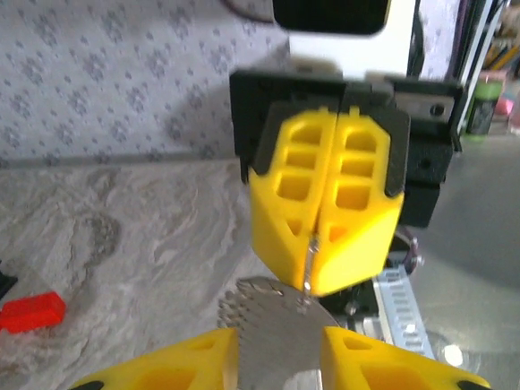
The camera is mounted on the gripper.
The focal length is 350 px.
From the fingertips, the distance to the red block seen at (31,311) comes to 43.9 centimetres.
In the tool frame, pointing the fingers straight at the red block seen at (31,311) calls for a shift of 29.2 centimetres left and 21.0 centimetres down.
